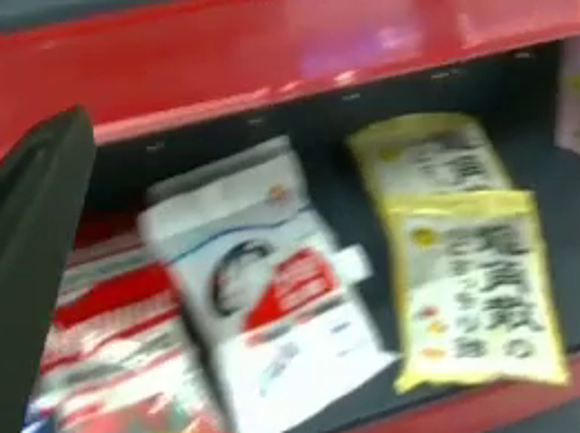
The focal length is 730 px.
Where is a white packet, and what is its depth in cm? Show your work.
Position in the image: (238, 234)
Edges: (222, 178), (325, 404)
Size in the image = √((325 − 222)² + (404 − 178)²) = 248 px
Real size ≈ 20.9 cm
Distance = focal length × real size ÷ size in the image = 730 × 20.9 ÷ 248 = 61.5 cm
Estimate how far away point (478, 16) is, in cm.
26.8
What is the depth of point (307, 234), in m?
0.618
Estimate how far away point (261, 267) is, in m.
0.597
